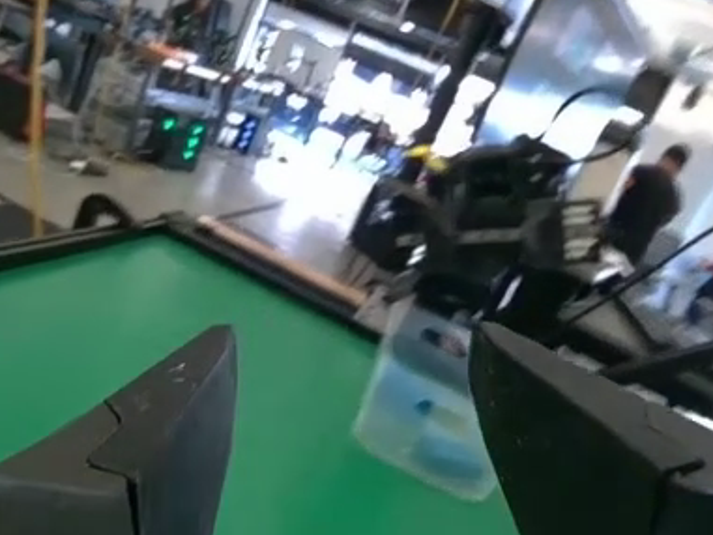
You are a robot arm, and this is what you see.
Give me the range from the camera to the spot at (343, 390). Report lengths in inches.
23.5 inches.
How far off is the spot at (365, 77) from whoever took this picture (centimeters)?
510.6 centimeters.
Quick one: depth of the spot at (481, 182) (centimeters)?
58.7 centimeters.
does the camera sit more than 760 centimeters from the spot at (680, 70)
No.
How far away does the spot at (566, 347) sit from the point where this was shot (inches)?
44.7 inches.
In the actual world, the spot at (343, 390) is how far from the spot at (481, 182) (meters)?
0.239 meters.
